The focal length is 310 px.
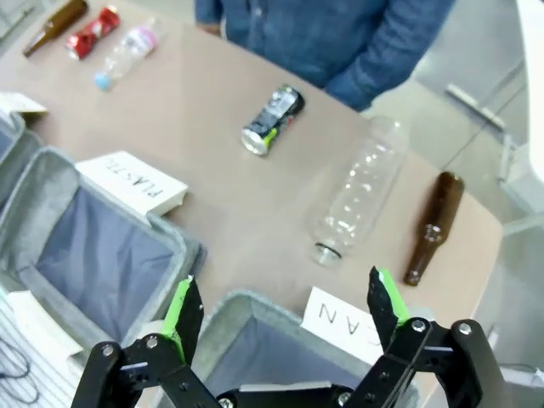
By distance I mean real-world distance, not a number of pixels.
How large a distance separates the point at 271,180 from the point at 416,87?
177.3 centimetres

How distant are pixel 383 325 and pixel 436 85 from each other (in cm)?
215.4

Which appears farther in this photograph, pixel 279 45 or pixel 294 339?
pixel 279 45

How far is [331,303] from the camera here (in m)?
0.386

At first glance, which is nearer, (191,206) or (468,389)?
(468,389)

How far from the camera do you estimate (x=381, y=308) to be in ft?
0.398

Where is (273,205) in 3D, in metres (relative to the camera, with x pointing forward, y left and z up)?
(0.461, -0.003, 0.006)

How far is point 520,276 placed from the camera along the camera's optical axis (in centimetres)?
141.5

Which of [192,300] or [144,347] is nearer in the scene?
[144,347]

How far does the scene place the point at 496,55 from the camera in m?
1.359

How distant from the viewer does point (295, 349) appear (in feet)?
1.323

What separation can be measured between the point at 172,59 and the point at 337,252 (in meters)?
0.452

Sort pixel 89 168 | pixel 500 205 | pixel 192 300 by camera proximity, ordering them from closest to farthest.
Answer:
1. pixel 192 300
2. pixel 89 168
3. pixel 500 205

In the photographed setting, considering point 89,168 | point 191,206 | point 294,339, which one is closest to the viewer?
point 89,168

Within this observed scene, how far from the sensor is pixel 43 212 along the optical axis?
1.334 feet

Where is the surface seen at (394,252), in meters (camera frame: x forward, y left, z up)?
(0.454, -0.192, -0.067)

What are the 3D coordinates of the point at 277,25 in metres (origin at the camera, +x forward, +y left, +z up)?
(0.467, -0.011, 0.313)

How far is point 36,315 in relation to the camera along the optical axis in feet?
1.042

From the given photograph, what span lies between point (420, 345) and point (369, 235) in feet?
1.276

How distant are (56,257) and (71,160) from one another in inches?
6.66

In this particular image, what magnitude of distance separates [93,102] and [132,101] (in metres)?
0.084

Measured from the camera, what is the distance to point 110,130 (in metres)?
0.476

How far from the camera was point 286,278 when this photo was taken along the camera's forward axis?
435mm
